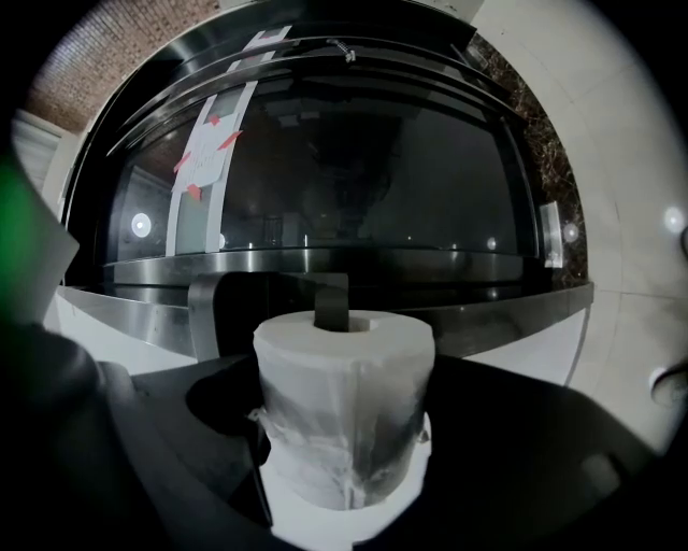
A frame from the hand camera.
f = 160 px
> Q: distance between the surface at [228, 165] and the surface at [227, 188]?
About 3.4 in apart.
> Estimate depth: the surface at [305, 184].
15.3 in from the camera.
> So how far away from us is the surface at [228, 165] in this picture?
It's 14.8 in away.
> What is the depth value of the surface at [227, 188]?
Approximately 15.0 in.
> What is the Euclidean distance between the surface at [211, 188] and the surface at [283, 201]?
I'd say 10.1 in.
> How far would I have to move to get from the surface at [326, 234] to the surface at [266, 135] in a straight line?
Best guess: 15.1 in.
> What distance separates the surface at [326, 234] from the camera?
It's 15.3 in away.
